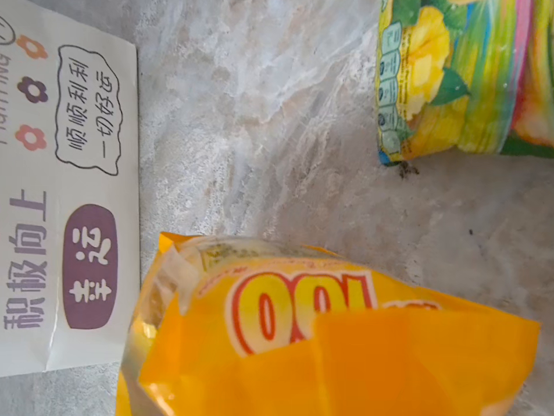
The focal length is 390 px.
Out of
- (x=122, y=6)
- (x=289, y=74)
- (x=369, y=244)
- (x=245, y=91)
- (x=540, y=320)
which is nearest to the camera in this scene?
(x=540, y=320)

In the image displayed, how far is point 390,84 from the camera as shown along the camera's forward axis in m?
0.144

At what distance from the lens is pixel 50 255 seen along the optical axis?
25.9 centimetres

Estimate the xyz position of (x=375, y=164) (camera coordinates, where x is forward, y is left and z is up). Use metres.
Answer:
(0.172, -0.044, 0.017)

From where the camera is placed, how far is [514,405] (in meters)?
0.118

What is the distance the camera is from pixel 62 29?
0.291m

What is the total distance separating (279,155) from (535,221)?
0.421 ft

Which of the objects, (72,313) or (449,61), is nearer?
(449,61)

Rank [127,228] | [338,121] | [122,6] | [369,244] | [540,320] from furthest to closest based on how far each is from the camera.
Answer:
[122,6], [127,228], [338,121], [369,244], [540,320]

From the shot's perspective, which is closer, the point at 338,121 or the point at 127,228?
the point at 338,121

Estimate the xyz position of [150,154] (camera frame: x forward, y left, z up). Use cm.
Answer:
(30.1, 8.4, 3.2)

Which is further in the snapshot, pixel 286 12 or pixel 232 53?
pixel 232 53

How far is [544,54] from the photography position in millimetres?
101

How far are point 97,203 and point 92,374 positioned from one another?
0.136 m

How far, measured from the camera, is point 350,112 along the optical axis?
0.607 ft

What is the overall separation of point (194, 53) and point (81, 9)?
0.175m

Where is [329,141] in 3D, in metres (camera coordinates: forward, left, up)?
(0.192, -0.026, 0.028)

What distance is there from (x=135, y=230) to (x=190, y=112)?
88 millimetres

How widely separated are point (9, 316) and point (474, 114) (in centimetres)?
25.4

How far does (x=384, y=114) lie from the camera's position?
5.84 inches

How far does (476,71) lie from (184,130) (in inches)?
7.78

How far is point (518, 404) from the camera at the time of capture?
0.385 feet

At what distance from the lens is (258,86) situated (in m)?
0.230
